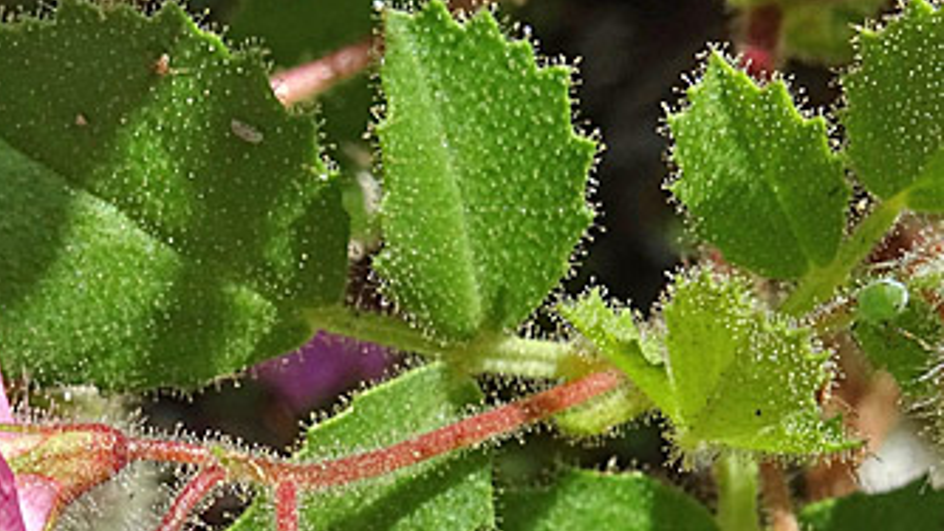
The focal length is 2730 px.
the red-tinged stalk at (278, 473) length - 2.1 cm
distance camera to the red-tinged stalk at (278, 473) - 9.5 cm
